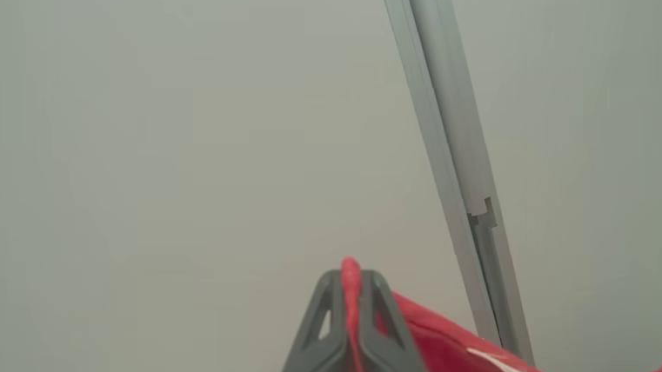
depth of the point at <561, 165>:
47.3 cm
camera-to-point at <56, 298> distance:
32.1 cm
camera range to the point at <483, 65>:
44.8 cm
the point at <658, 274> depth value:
51.9 cm
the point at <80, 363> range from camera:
32.4 cm
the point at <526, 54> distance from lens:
45.8 cm
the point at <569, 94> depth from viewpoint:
47.3 cm
